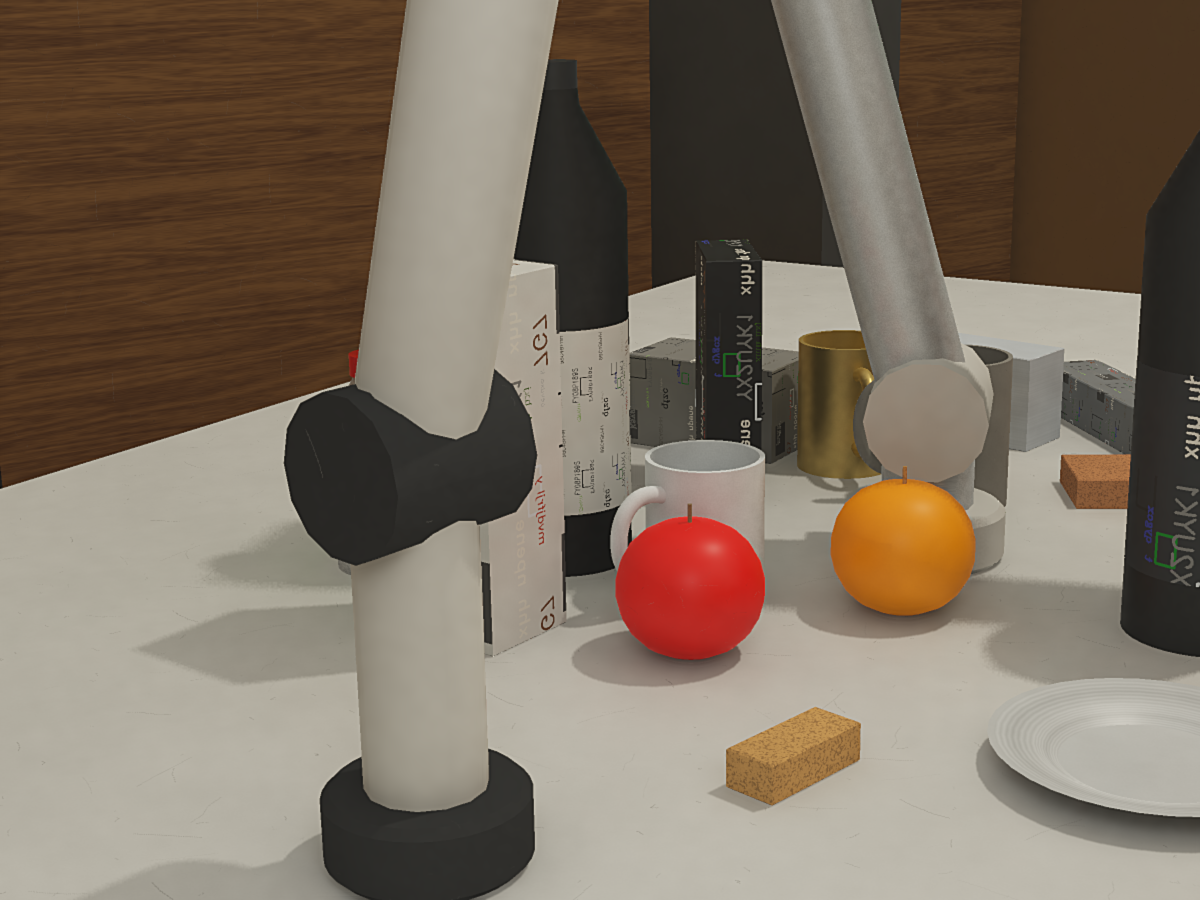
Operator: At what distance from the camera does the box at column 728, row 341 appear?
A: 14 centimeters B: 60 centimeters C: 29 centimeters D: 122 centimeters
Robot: D: 122 centimeters
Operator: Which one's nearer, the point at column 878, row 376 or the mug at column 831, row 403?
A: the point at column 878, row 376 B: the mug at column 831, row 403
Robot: A: the point at column 878, row 376
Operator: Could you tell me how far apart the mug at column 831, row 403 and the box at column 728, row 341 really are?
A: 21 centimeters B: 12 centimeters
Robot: B: 12 centimeters
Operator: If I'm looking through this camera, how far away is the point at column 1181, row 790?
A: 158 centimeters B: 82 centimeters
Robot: B: 82 centimeters
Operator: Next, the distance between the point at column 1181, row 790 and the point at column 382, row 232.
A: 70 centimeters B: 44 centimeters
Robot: B: 44 centimeters
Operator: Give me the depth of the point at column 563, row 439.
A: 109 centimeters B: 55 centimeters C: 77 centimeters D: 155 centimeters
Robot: A: 109 centimeters
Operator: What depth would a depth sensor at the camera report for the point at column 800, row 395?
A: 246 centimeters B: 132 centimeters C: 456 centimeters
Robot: B: 132 centimeters
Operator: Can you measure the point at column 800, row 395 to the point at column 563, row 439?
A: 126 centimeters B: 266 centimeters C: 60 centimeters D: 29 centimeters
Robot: D: 29 centimeters
